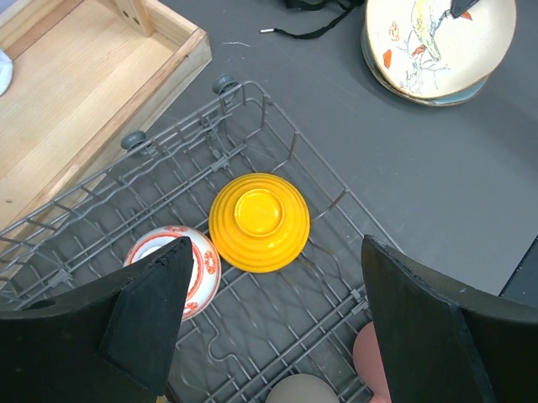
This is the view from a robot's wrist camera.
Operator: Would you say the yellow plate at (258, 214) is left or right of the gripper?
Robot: Left.
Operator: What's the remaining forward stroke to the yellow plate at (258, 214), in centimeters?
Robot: Roughly 14.5 centimeters.
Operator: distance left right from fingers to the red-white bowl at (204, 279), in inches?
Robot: Left 3.0 inches.
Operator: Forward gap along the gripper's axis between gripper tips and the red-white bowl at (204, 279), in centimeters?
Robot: Roughly 8.4 centimeters.
